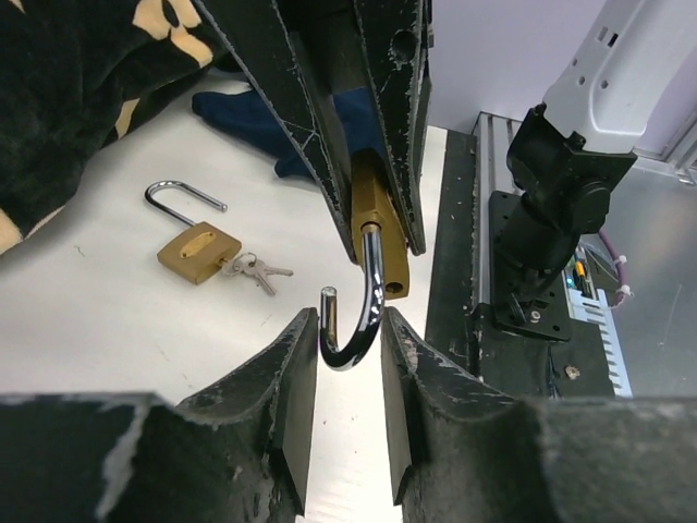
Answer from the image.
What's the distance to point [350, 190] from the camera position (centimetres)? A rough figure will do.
16 centimetres.
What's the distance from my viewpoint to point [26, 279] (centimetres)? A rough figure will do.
34 centimetres.
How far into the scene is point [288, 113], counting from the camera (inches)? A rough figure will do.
5 inches.
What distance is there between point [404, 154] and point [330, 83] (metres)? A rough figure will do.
0.04 metres.
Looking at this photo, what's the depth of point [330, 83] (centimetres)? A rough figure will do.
16 centimetres.
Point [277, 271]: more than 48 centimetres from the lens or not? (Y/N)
N.
